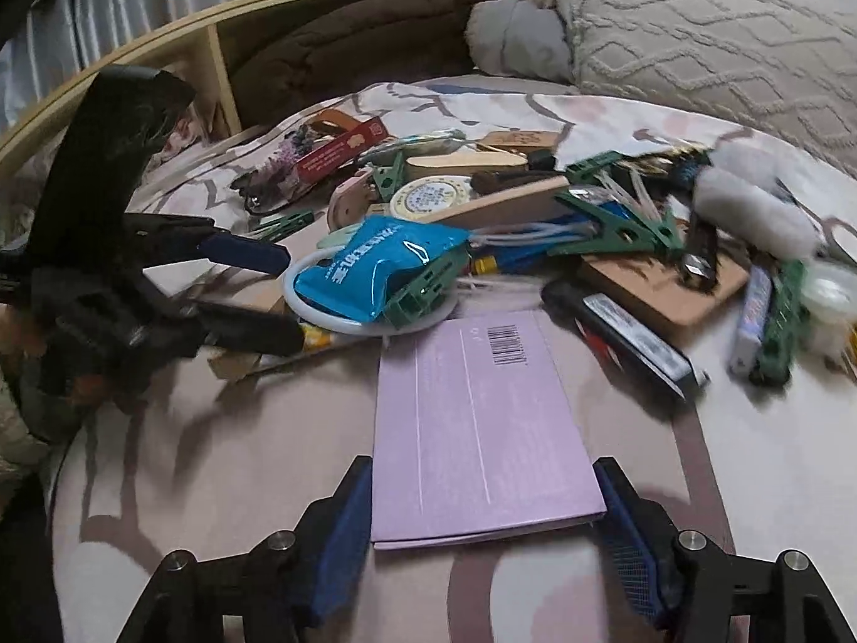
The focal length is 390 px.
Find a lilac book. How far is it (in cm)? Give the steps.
Pixel: (481, 452)
Edges: (374, 445), (569, 412)
Size in the image = sqrt((569 - 374)**2 + (445 - 412)**2) = 198 px
Physical size ~ 6.2 cm
Distance from the camera = focal length * physical size / size in the image = 390 * 6.2 / 198 = 12.2 cm
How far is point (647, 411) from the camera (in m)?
0.129
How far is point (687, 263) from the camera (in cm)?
15.3
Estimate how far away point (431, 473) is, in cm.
10.7
